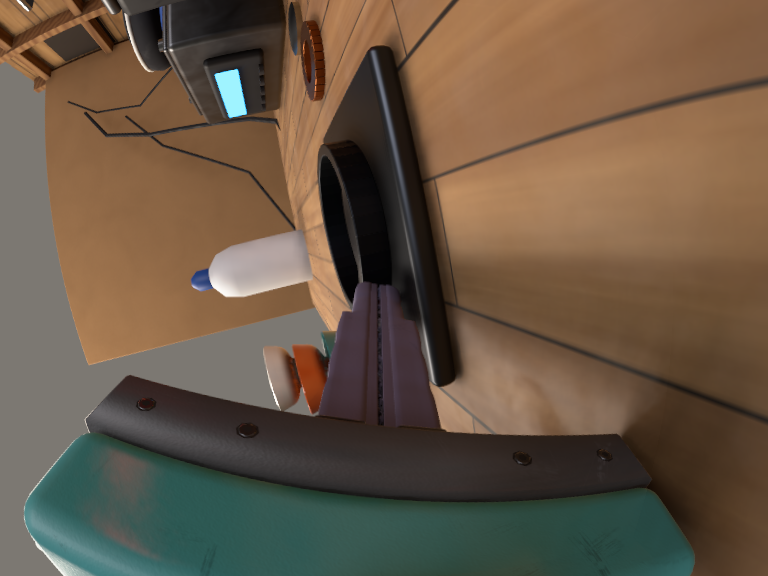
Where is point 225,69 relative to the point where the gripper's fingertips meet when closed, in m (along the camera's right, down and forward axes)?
(-0.275, -0.394, 0.321)

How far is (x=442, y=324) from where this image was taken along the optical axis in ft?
0.590

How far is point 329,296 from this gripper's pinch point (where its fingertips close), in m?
0.509

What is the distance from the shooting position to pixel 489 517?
0.054 m

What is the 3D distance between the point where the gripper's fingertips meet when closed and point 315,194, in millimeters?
396

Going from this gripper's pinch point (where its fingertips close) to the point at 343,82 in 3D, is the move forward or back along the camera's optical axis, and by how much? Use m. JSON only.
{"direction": "forward", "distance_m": 0.050}

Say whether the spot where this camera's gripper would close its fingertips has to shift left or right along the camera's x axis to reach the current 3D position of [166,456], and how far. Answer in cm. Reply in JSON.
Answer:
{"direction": "left", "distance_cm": 3.6}

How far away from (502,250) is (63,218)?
241.8 centimetres

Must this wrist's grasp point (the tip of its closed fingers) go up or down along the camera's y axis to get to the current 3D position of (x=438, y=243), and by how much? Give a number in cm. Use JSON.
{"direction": "up", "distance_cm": 3.0}

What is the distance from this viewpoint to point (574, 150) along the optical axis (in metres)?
0.079

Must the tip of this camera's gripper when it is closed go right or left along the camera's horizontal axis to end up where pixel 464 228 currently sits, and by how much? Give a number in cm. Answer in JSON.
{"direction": "right", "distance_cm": 3.7}

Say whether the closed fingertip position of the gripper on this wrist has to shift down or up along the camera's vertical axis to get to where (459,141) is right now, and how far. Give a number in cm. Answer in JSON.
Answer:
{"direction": "up", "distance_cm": 6.5}

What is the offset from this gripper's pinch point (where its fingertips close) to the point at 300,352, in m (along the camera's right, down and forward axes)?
(-0.095, 0.069, 0.222)

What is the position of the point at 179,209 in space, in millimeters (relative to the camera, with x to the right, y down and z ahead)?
(-1117, -429, 1770)

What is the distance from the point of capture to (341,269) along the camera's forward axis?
0.295 metres

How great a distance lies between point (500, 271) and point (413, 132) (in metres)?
0.084

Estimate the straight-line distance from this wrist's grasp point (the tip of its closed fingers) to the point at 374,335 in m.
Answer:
0.066

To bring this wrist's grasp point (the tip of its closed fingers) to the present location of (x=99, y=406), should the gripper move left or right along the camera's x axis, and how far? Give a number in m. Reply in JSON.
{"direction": "left", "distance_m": 0.056}

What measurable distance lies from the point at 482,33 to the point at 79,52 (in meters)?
2.691

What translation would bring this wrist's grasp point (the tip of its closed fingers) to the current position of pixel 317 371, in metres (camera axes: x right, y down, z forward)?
(-0.073, 0.089, 0.212)
